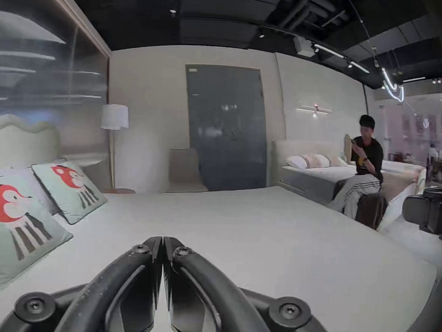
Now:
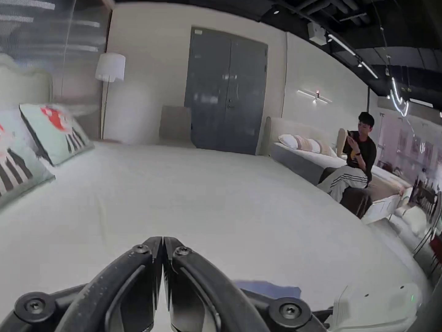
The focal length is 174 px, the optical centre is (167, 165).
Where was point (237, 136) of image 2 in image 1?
[245, 167]
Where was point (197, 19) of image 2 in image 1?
[190, 57]
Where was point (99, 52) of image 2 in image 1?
[101, 100]
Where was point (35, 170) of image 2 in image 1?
[53, 231]
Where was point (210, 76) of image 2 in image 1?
[210, 112]
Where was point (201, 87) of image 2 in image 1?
[204, 122]
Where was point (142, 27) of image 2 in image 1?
[140, 73]
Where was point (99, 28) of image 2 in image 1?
[98, 76]
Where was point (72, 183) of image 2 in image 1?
[89, 241]
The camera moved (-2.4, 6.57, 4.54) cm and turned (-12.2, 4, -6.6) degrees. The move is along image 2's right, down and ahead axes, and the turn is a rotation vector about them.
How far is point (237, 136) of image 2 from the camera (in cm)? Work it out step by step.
In image 1: (245, 167)
Lens distortion: too large to triangulate
Depth ~ 292.6 cm
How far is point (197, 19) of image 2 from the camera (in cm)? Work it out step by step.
In image 1: (190, 57)
Lens distortion: too large to triangulate
Depth ~ 224.4 cm
